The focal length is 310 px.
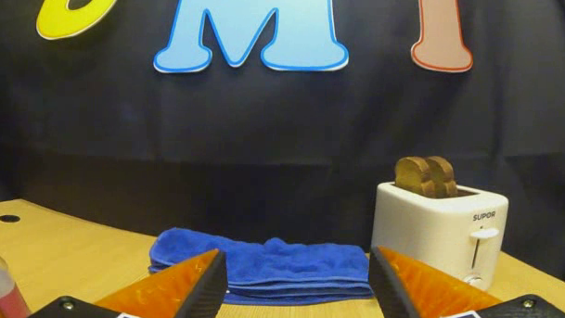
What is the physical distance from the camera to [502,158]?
19.84 inches

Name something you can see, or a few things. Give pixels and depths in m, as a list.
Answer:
- folded blue towel (267, 272): 0.390 m
- white toaster (443, 230): 0.287 m

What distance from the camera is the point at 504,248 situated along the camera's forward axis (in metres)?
0.50

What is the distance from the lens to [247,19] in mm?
480

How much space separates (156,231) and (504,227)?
1.902ft

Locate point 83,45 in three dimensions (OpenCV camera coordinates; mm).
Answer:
(-424, -250, 476)

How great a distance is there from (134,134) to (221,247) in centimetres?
27.6

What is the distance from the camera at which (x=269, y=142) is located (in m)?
0.51

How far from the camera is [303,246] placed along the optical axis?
0.50 metres

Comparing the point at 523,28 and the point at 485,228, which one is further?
the point at 523,28

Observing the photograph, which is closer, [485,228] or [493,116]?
[485,228]

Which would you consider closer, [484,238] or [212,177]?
[484,238]

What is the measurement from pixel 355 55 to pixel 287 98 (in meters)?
0.15

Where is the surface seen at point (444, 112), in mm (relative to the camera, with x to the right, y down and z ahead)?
(315, -95, 508)

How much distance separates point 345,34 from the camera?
485 mm

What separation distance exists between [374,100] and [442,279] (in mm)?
445

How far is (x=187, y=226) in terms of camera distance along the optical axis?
0.53 metres

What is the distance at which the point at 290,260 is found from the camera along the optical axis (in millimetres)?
434
